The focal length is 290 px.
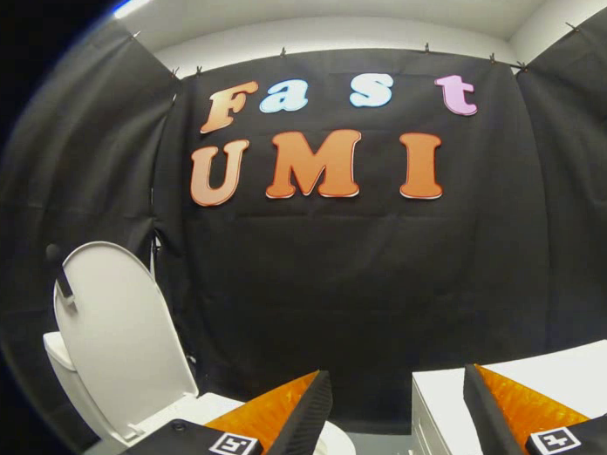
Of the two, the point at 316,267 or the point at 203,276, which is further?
the point at 203,276

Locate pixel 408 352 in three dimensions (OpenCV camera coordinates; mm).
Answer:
(378, 555, 945)

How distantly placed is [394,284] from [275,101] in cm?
112.8

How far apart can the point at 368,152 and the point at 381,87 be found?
1.347 feet

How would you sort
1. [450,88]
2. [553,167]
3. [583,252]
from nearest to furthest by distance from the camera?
[583,252] < [553,167] < [450,88]

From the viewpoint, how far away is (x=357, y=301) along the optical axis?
3.371 feet

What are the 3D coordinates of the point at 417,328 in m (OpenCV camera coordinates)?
(0.412, 0.438, 0.949)

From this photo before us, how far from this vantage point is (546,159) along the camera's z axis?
2.844ft

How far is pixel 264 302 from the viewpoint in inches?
45.51

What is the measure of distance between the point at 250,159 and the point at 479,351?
136.0 cm

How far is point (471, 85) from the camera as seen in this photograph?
1046 mm

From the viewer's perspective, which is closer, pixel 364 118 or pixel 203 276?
pixel 364 118

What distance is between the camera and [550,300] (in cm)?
79.4

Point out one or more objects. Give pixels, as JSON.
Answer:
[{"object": "white drawer cabinet", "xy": [602, 383]}]

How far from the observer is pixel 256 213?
1215 millimetres

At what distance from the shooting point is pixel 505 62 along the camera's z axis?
41.00 inches

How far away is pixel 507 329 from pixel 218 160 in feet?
5.089

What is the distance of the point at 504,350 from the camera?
0.826 meters
